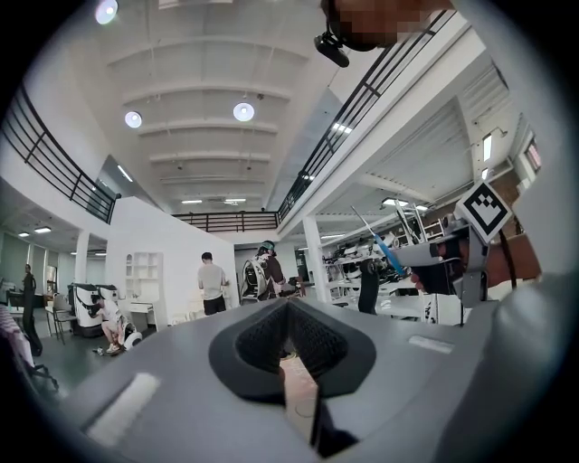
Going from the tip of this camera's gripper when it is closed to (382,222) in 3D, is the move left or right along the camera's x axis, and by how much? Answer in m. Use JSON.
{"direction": "right", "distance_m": 1.200}

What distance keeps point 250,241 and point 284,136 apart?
4.150 metres

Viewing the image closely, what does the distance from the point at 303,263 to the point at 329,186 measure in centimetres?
534.1

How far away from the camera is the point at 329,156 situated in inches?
108.10

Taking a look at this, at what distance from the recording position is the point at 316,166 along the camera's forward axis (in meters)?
3.199

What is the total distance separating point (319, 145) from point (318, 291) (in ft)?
10.868

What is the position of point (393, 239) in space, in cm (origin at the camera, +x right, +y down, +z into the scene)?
(145.5, 11.6, 165.8)

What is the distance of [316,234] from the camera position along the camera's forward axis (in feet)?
10.503

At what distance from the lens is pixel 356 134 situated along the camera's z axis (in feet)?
5.081

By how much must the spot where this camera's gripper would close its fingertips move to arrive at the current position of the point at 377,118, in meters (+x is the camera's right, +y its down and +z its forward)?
(1.082, -1.449, 1.122)

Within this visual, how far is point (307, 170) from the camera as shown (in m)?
3.722

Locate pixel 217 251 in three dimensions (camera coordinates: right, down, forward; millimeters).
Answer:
(-1828, 529, 3202)

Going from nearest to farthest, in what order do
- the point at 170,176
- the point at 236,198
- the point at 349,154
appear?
the point at 349,154 → the point at 170,176 → the point at 236,198

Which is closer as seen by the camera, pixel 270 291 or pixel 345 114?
pixel 270 291

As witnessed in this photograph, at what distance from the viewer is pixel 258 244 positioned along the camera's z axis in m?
5.361

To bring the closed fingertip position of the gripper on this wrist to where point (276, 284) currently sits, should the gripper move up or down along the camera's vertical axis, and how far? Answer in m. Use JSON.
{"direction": "down", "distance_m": 0.613}

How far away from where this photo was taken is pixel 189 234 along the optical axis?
3.013 meters

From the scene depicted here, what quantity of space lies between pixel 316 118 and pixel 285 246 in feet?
18.374

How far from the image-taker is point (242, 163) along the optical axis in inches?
230.31

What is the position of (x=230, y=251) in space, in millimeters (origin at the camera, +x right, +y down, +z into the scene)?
(-1541, 541, 3346)

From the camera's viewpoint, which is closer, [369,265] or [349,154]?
[369,265]

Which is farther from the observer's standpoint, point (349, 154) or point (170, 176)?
point (170, 176)

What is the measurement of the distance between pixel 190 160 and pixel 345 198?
6.402m

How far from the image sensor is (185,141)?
13.199 ft

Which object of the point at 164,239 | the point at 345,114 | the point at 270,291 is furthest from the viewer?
the point at 164,239

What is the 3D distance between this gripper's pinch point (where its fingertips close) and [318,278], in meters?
3.036

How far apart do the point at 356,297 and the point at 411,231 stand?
6.514 feet
